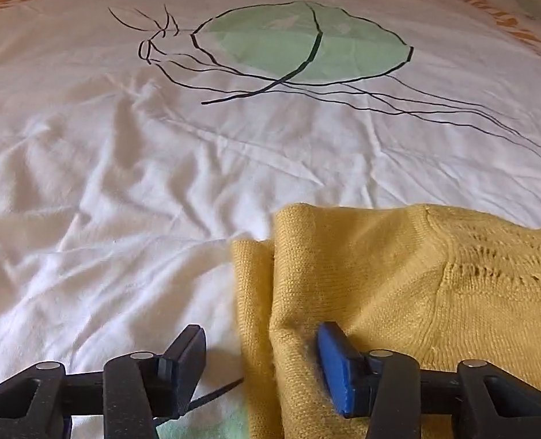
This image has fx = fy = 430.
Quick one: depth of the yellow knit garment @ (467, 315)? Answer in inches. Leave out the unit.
5.5
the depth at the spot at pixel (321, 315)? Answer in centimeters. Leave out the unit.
14.9
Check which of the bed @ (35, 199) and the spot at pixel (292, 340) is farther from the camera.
bed @ (35, 199)
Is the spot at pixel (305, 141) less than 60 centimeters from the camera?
yes
